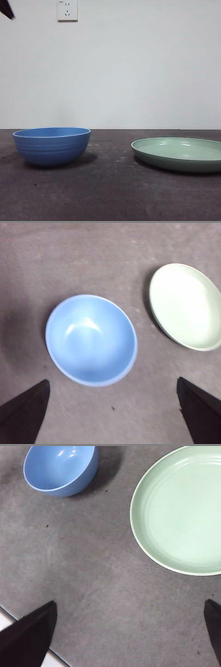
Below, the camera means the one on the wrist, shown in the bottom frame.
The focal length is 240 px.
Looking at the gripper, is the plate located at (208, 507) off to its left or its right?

Right

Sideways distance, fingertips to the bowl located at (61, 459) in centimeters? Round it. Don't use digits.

Left thirteen centimetres

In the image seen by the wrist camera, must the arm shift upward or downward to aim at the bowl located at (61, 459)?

Up

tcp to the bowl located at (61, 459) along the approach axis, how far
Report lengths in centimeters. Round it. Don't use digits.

Thirty-nine centimetres

